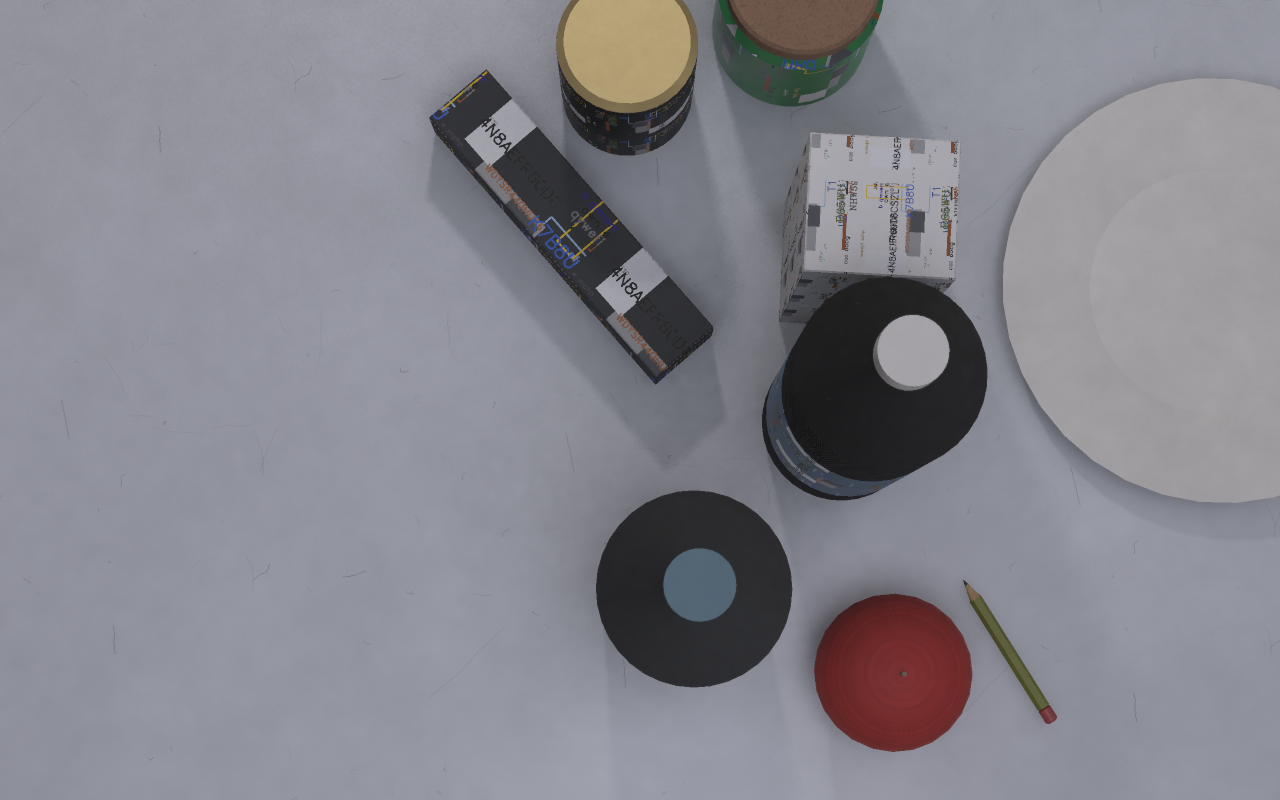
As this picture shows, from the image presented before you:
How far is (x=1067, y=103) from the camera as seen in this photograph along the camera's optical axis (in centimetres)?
122.5

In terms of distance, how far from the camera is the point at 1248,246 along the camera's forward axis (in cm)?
121.3

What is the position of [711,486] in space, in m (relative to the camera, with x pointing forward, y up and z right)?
(1.201, -0.048, 0.040)

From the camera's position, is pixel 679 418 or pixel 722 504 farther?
pixel 679 418

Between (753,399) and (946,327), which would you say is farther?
(753,399)

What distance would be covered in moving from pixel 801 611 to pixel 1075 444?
0.582 ft

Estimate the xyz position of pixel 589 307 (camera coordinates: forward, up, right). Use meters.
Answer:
(1.202, 0.052, -0.028)

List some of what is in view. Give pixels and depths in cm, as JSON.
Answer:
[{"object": "can", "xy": [627, 71], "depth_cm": 111.3}, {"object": "bottle", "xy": [874, 389], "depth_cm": 92.4}]

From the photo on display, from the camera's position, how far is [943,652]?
1.12 metres

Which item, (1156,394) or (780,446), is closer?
(780,446)

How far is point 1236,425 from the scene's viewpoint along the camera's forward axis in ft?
3.94

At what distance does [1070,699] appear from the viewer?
1.19 m

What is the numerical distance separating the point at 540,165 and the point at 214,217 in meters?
0.19

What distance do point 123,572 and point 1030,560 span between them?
0.50 meters

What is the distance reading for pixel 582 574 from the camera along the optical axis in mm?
1195

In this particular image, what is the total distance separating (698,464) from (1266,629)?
328 millimetres

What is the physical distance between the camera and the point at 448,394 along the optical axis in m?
1.21

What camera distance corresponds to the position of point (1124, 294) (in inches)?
47.62
